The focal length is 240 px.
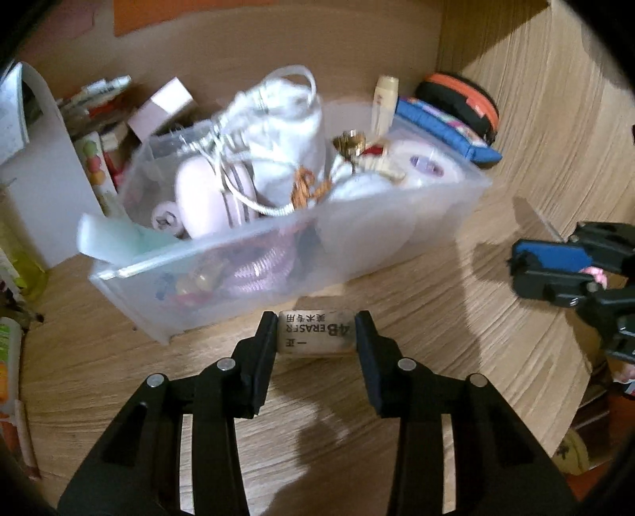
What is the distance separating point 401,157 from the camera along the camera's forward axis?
0.165 metres

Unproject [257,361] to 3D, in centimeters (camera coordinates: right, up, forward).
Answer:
(-2.2, -3.8, 8.2)

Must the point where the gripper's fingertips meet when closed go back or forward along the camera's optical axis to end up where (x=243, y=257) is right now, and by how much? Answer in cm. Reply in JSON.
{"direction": "back", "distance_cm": 2.1}

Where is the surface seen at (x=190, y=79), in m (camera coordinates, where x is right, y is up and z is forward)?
(-0.162, 0.225, 0.218)

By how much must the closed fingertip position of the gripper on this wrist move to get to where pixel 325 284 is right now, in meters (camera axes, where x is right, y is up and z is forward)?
(0.006, 0.015, 0.037)

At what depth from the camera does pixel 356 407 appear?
11.7 cm

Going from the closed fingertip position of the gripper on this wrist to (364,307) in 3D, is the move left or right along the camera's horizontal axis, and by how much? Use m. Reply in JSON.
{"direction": "right", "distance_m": 0.032}

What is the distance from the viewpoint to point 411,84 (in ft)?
1.153

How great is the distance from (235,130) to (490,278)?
228 mm

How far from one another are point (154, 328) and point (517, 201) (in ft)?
1.498

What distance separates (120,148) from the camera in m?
0.168

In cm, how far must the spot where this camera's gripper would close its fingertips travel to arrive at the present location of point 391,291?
6.7

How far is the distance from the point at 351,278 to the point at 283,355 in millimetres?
80

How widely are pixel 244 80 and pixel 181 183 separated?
0.796 feet

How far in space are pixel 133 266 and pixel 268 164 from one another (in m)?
0.080

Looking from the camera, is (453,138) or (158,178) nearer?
(158,178)

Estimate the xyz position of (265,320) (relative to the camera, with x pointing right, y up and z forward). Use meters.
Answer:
(-0.025, -0.031, 0.112)

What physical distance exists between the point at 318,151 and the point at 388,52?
0.353 m

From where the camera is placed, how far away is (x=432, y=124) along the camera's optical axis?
0.945 ft

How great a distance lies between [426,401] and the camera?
2.28 inches

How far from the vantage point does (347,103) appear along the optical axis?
0.344 metres

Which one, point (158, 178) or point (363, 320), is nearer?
point (363, 320)

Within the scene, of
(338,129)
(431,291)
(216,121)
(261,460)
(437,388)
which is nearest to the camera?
(437,388)

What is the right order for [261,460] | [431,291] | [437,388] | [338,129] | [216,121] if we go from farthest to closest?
[338,129] > [431,291] > [216,121] > [261,460] > [437,388]

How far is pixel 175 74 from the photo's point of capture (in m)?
0.202

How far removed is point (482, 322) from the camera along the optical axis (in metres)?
0.151
